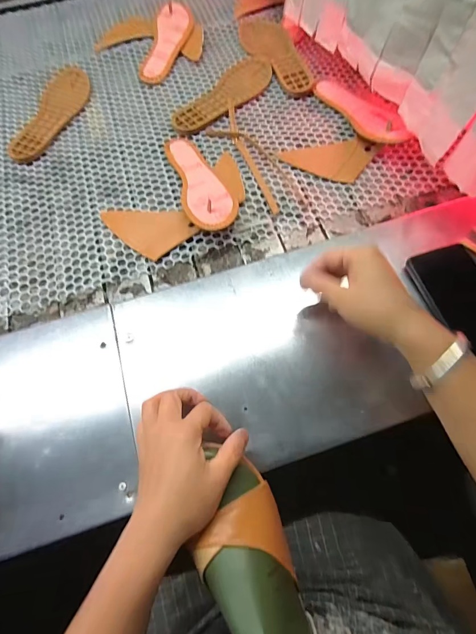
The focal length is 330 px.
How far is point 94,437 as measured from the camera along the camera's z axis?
35.6cm

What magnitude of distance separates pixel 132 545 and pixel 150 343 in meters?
0.206

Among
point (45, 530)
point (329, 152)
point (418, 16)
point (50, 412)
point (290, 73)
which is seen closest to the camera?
point (45, 530)

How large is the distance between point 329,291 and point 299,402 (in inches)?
4.98

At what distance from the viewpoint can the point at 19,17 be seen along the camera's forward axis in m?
0.753

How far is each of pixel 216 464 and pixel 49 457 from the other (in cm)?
19.1

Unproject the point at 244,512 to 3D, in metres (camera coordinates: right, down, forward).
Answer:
(0.006, 0.173, 0.291)

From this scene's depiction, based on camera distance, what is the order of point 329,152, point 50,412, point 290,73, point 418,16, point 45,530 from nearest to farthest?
1. point 45,530
2. point 50,412
3. point 418,16
4. point 329,152
5. point 290,73

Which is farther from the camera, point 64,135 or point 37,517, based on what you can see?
point 64,135

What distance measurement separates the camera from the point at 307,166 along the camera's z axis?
540 millimetres

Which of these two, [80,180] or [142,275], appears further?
[80,180]

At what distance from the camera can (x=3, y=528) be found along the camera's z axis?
33.0 cm

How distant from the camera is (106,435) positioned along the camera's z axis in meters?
0.356

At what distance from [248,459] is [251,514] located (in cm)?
4.9

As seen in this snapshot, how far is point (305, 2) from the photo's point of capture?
0.581 metres

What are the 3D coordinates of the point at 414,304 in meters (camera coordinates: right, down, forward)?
(0.152, -0.011, 0.285)

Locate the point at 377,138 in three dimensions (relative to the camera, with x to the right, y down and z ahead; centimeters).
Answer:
(22.2, -28.5, 52.6)

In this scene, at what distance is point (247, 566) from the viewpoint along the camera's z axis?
0.867 ft

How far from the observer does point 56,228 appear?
0.512 metres

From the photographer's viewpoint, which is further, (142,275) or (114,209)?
(114,209)

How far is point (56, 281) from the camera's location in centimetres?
47.4

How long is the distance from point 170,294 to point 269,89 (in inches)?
18.18

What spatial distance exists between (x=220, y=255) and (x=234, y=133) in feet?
0.801
